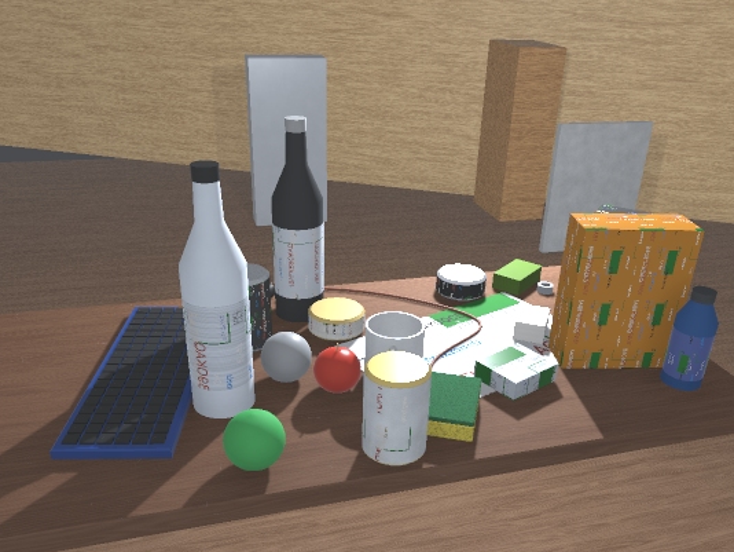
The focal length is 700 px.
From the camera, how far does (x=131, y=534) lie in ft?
2.27

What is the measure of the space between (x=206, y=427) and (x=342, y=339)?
0.868 feet

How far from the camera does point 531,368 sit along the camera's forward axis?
0.91m

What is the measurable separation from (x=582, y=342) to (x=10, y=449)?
72.5 cm

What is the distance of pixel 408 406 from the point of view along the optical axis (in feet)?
2.40

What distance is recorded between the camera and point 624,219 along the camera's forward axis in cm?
92.5

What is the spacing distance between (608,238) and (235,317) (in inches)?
18.83

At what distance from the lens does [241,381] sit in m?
0.83

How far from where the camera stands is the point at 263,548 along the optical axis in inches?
67.96

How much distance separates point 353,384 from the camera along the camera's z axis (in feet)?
2.90

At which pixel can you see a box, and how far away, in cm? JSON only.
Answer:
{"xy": [531, 324], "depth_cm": 102.4}

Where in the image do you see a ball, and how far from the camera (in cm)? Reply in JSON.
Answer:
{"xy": [253, 439], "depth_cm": 71.8}

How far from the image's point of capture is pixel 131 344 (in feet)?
3.20

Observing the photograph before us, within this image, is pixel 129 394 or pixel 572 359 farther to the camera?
pixel 572 359

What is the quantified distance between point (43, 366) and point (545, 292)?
2.592 feet

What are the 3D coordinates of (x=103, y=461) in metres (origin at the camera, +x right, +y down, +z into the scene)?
(-0.290, 0.205, 0.762)

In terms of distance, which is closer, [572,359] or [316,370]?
[316,370]

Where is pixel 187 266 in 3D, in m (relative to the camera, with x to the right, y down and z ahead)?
(-0.197, -0.010, 0.775)
